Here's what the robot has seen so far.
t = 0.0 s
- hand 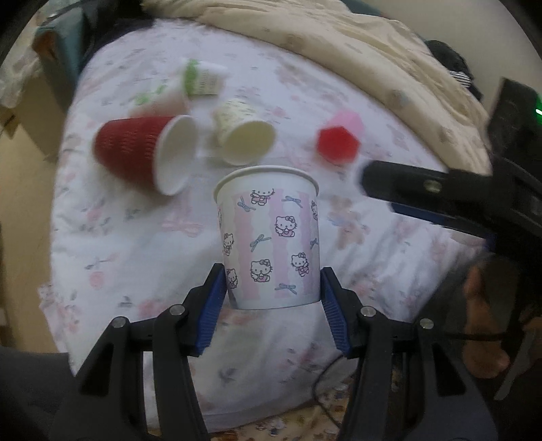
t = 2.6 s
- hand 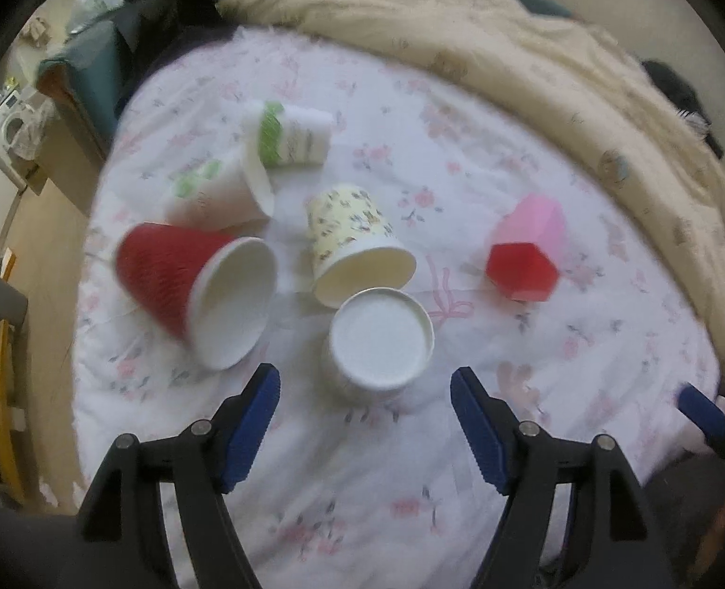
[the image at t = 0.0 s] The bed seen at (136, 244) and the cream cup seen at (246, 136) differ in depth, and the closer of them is the bed.
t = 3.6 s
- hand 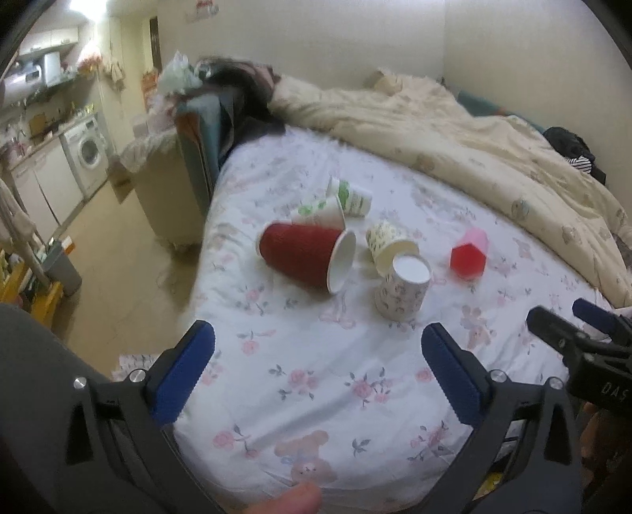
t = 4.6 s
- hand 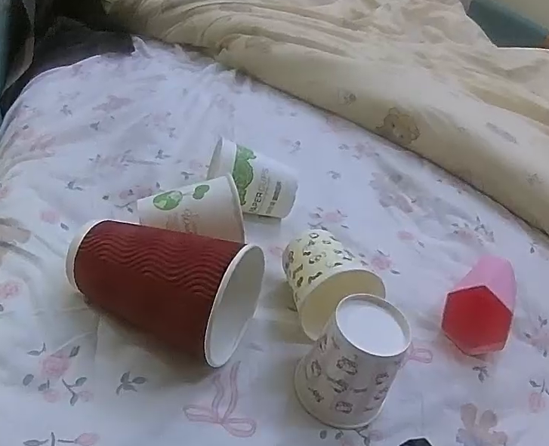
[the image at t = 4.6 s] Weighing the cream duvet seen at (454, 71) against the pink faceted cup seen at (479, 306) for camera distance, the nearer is the pink faceted cup.
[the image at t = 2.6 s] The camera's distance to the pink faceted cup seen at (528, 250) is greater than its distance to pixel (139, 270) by 41 millimetres.
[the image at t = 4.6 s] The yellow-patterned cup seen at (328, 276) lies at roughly 323 millimetres from the camera.
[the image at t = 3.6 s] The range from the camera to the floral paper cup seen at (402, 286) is 271 millimetres.
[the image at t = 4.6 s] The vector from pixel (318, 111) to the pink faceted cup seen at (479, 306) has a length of 447 millimetres.
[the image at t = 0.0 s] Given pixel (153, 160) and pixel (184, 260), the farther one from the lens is pixel (184, 260).
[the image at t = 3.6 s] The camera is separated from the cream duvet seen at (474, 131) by 757 millimetres.
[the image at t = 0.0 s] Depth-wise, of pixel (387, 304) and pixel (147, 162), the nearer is pixel (147, 162).
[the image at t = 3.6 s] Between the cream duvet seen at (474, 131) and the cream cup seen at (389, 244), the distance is 861 millimetres.
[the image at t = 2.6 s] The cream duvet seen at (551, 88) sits 272 millimetres from the camera.
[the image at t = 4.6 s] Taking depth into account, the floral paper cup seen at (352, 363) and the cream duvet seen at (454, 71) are 817 millimetres apart.
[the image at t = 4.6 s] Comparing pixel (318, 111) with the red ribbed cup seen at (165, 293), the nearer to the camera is the red ribbed cup seen at (165, 293).
